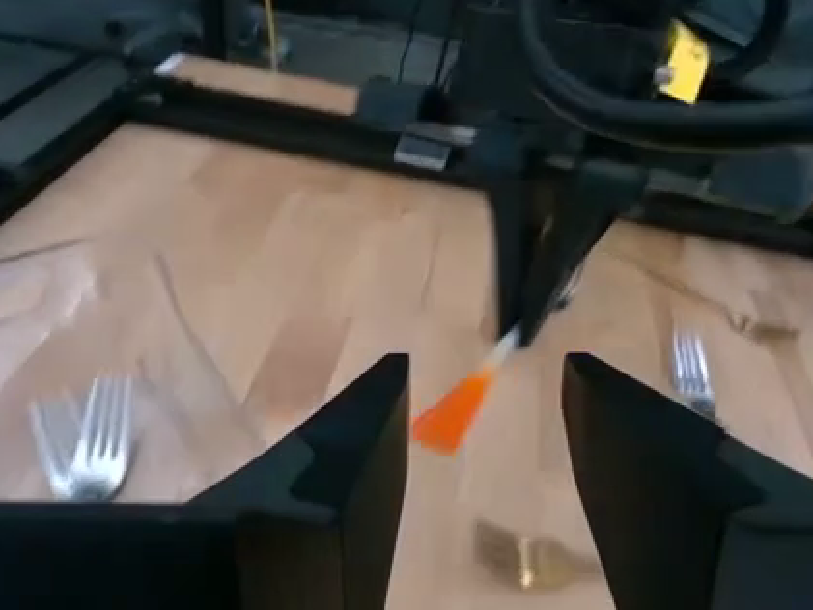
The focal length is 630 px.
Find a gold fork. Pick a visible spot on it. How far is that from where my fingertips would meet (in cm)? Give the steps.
Where the fingertips would meet: pixel (484, 378), depth ≈ 11.0 cm
Gold fork: pixel (530, 562), depth ≈ 33.2 cm
Forward = object depth - fingertip depth = 33.2 - 11.0 = 22.2 cm
Right of the fingertips ≈ 4.5 cm
Down from the fingertips ≈ 13.8 cm
Distance = √(forward² + right² + down²) = √(22.2² + 4.5² + 13.8²) = 26.5 cm
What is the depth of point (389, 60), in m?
3.057
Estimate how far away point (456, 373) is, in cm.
43.4
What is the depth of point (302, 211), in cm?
55.4
